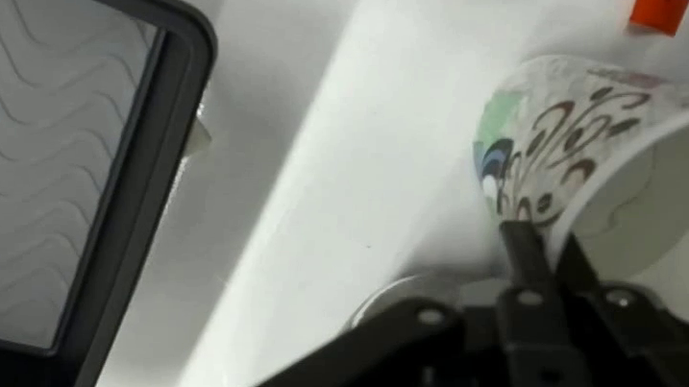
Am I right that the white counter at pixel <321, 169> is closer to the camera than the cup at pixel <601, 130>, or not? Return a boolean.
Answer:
false
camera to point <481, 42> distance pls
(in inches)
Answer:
about 10.0 inches
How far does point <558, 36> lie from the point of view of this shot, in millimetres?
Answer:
about 256 millimetres
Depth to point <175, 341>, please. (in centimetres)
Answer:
about 28.9 centimetres
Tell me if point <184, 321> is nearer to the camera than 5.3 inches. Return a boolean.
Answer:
false
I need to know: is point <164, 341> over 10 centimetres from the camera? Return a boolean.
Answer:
true
